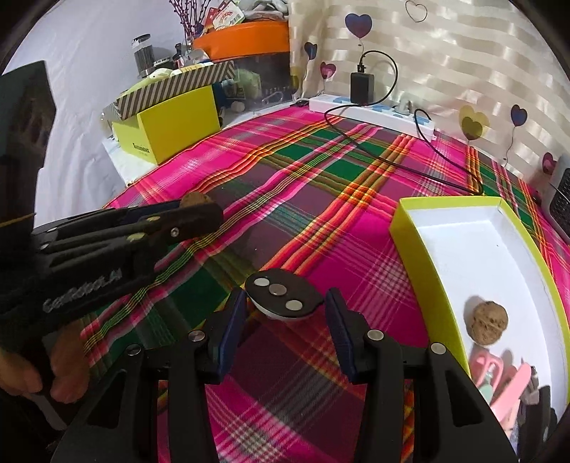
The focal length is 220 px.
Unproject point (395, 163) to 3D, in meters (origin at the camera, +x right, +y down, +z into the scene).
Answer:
(0.141, -0.095, 0.239)

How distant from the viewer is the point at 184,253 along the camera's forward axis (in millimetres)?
173

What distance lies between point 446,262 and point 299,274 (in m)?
0.123

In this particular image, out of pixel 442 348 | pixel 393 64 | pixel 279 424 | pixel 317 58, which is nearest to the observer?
pixel 442 348

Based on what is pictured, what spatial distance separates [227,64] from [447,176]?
399 mm

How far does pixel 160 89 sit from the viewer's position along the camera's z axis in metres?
0.238

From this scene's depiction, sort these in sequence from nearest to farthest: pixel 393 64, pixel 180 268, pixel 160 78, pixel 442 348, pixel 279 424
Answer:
pixel 442 348, pixel 279 424, pixel 180 268, pixel 160 78, pixel 393 64

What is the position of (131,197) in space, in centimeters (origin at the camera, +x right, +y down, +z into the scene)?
(-21.2, -5.8, 25.0)

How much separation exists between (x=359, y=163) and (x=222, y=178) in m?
0.164

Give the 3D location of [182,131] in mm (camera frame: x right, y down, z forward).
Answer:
(-168, -179, 308)

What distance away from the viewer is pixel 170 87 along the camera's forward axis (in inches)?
9.74

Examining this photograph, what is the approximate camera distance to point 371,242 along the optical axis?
0.540 feet

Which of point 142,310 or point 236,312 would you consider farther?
point 142,310

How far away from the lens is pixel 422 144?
287 mm

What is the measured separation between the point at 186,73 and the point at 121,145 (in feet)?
0.964

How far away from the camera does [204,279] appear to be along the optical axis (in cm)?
15.5

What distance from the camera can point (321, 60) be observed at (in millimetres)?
398

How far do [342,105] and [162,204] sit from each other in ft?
1.237

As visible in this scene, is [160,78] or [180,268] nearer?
[180,268]

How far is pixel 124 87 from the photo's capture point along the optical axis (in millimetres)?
552

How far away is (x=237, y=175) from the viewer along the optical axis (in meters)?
0.244

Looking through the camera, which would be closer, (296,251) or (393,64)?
(296,251)

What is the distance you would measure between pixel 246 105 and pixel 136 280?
0.492m
